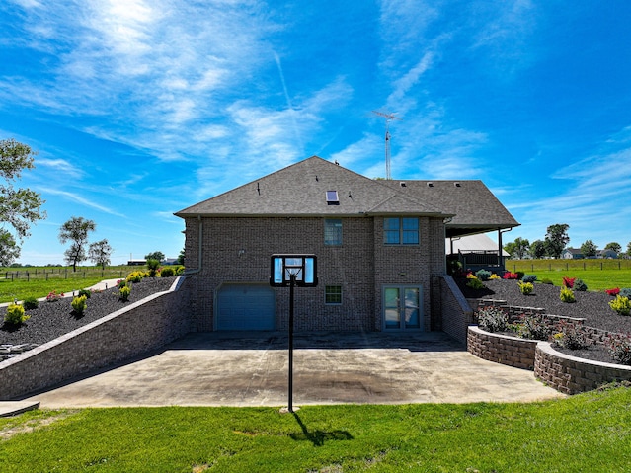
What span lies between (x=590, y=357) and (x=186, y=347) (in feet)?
40.9

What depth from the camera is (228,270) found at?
53.3ft

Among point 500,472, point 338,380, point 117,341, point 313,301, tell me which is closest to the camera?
point 500,472

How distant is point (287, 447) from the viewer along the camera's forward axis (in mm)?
5485

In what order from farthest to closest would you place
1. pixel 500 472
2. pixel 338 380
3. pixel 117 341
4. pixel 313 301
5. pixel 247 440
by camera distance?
pixel 313 301
pixel 117 341
pixel 338 380
pixel 247 440
pixel 500 472

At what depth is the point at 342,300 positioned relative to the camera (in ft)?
52.8

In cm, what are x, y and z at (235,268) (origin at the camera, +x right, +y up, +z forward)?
(-370, -146, 1627)

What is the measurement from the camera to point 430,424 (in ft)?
20.7

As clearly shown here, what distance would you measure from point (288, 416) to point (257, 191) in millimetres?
12548

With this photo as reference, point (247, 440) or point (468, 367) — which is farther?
point (468, 367)

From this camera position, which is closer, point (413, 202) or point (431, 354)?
point (431, 354)

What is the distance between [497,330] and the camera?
38.6ft

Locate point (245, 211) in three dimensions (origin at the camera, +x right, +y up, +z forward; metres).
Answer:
(-3.23, 1.14, 16.21)

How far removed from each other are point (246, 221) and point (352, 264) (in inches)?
209

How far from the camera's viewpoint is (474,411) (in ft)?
22.7

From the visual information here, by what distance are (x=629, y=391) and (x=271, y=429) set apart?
21.7 feet

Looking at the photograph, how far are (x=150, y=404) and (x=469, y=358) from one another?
928 cm

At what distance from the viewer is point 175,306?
48.1 ft

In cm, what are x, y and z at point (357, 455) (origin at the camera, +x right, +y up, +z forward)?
(63, -325, 520)

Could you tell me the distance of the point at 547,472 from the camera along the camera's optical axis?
452cm

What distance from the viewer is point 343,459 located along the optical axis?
5109 mm

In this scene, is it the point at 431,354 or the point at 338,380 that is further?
the point at 431,354

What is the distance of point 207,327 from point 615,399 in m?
14.3
